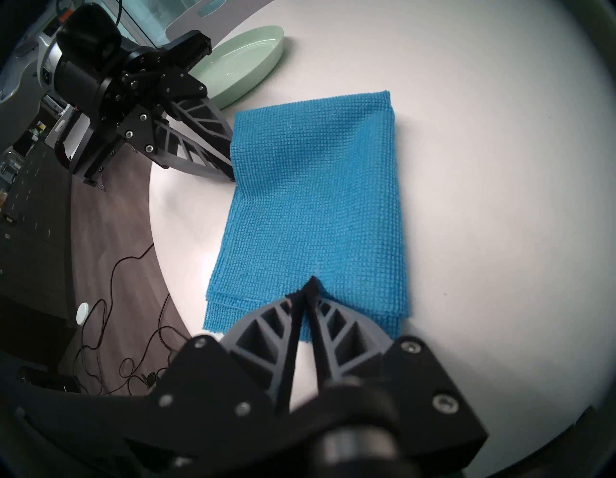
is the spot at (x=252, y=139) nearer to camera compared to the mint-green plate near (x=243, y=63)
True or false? true
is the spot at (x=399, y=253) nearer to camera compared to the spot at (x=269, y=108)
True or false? true
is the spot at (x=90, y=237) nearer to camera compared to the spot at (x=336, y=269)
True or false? false
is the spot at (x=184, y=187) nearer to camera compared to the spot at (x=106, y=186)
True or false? true
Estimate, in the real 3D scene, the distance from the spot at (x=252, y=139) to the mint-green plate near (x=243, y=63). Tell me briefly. My estimate is 23.1 centimetres.
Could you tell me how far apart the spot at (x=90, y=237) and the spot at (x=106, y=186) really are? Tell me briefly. That's roughly 64.2 centimetres.
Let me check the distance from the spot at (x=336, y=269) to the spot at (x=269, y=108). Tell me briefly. Roughly 11.7 centimetres in a straight line.
